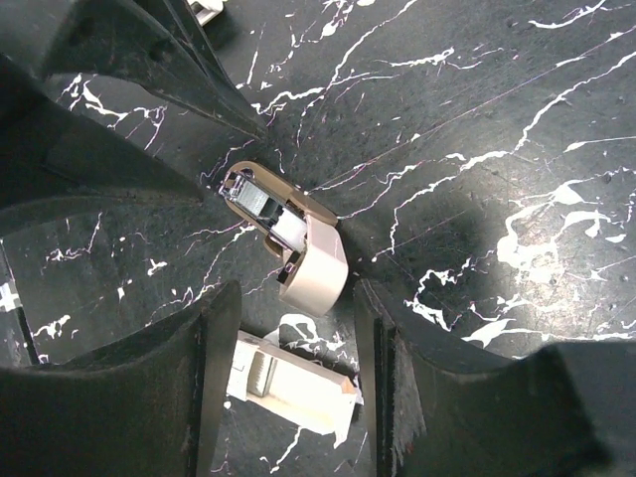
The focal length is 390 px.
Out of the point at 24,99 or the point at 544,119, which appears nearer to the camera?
the point at 24,99

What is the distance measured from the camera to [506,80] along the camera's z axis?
0.162 metres

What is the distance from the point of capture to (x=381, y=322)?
0.097 metres

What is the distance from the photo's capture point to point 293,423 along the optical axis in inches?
8.13

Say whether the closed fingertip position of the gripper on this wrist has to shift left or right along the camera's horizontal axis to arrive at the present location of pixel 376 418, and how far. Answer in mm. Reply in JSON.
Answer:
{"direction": "right", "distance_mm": 24}

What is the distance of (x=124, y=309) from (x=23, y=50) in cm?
19.7

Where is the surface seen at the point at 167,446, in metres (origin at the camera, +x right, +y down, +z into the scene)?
(-0.029, 0.039, 0.075)

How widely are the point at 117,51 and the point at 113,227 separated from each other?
16.5 cm

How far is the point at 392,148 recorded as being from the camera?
7.11 inches

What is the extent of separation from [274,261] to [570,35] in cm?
16.2

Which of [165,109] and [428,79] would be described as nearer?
[428,79]

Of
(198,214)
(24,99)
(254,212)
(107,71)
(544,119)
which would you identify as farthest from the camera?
(198,214)

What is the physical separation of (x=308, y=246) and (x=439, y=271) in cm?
7.7

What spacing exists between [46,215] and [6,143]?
2.6 cm

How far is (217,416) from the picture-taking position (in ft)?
0.375

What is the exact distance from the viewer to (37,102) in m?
0.151

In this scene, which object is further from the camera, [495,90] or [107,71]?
[495,90]

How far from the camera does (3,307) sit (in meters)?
0.298

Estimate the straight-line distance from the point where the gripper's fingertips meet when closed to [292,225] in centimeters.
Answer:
3.7

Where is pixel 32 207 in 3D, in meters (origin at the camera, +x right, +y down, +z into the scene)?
(-0.095, -0.012, 0.128)

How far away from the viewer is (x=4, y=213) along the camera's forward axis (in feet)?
0.392

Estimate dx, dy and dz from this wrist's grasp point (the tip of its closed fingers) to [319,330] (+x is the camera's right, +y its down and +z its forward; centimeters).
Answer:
(0.8, 2.8, 4.9)

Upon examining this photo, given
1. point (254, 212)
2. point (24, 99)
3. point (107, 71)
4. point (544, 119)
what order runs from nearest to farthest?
1. point (107, 71)
2. point (24, 99)
3. point (544, 119)
4. point (254, 212)

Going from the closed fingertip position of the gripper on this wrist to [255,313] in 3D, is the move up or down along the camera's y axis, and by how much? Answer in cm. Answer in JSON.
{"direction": "down", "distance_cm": 2.2}

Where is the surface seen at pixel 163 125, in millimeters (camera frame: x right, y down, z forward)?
(-91, -68, 228)

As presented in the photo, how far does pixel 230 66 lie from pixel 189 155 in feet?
0.177

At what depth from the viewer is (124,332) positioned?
0.247 meters
